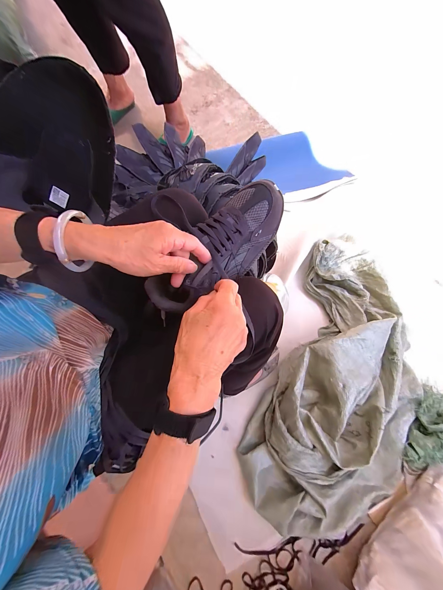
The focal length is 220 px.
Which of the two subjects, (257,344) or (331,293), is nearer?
(257,344)

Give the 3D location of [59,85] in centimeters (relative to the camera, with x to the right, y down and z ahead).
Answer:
(-19.1, -24.8, 26.0)

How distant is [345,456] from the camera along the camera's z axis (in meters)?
0.612

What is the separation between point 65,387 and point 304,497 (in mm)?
679

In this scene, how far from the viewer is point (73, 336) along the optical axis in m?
0.310

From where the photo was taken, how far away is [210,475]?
647mm

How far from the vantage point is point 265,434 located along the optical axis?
653mm

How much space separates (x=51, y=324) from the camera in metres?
0.301

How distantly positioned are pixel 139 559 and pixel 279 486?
61.0 centimetres

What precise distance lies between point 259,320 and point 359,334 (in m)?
0.411

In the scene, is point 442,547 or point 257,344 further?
point 442,547

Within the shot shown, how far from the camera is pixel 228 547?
2.047 feet

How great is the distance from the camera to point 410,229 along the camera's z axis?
0.839 m

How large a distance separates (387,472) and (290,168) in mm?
1052

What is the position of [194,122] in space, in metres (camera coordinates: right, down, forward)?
(-0.110, -0.713, 0.906)

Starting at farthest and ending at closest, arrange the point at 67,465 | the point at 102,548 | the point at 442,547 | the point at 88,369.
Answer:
the point at 442,547, the point at 88,369, the point at 67,465, the point at 102,548

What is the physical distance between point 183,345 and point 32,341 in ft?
0.677

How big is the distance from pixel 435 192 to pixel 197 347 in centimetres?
110.2

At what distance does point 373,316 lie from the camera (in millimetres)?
660

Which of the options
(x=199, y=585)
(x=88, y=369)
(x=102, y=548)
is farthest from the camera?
(x=199, y=585)

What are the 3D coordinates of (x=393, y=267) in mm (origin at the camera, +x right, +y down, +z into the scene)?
(673, -107, 860)

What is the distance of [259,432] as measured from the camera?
66.1 centimetres

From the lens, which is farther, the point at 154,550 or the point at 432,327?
the point at 432,327
